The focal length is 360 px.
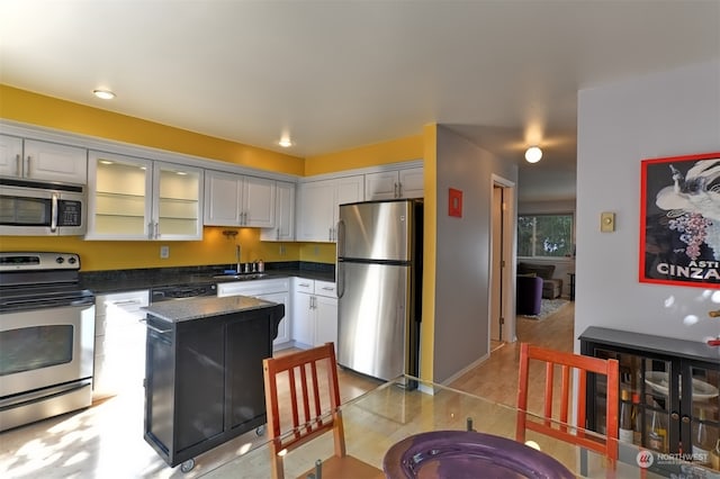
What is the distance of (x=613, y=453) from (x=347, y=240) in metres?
2.61

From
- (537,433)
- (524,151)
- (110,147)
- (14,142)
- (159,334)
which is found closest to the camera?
(537,433)

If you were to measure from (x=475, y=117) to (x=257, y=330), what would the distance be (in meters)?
2.37

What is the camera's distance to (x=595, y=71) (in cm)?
217

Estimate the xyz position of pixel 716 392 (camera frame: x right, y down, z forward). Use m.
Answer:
(1.76, 0.76, 1.79)

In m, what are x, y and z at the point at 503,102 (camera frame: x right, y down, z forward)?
(1.06, -1.01, 2.67)

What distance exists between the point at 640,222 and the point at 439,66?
1549 millimetres

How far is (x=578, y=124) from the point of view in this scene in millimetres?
2467

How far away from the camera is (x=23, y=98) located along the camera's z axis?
2646 mm

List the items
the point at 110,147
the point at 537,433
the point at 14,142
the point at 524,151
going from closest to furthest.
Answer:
the point at 537,433 → the point at 14,142 → the point at 110,147 → the point at 524,151

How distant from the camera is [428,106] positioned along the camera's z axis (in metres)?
2.79

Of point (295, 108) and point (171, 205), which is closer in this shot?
point (295, 108)

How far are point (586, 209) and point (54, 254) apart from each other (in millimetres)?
4049

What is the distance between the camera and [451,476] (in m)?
1.10

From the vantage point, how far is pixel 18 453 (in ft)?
7.07

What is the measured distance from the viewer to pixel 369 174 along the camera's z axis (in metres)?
3.91

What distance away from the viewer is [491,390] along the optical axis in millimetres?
3264

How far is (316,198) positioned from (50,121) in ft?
8.32

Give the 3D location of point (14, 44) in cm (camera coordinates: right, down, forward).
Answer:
(-193, -109, 201)

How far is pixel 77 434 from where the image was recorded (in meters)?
2.37

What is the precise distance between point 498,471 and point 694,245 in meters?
1.83

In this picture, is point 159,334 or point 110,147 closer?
point 159,334

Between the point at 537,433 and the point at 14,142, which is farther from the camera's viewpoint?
the point at 14,142
